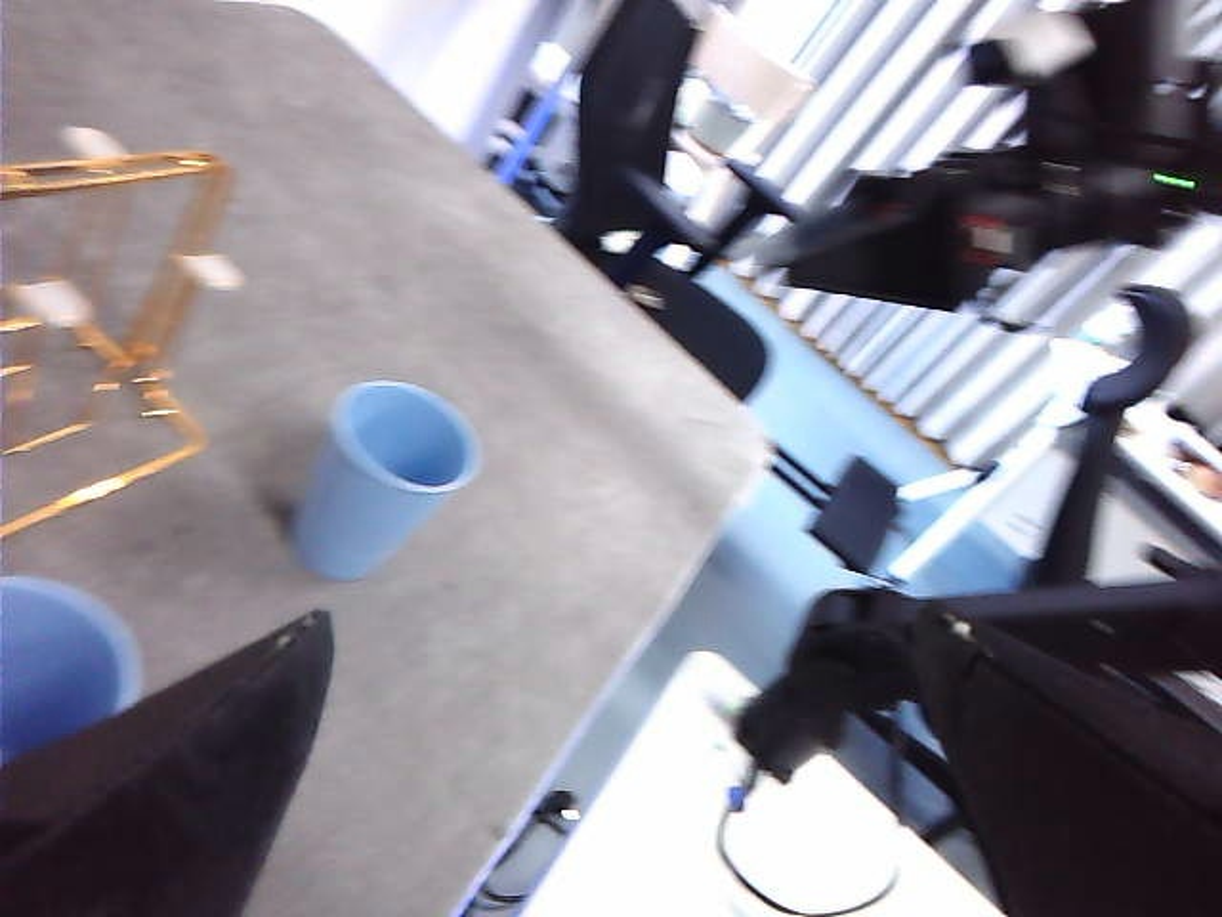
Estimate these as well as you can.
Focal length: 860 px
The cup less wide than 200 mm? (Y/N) Y
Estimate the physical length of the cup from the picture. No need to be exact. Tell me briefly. Measured end to end, the cup is approximately 130 mm.
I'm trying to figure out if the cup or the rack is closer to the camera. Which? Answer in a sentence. From the camera's viewpoint, the closer of the cup and the rack is the cup.
